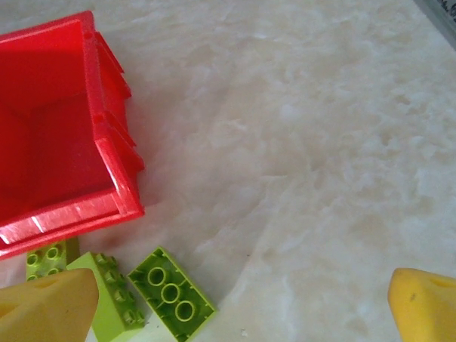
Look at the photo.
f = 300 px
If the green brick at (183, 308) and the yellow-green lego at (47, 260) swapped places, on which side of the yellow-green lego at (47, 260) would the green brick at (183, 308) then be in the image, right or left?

Left.

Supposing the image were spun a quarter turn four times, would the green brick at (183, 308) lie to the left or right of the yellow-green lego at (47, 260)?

Right.

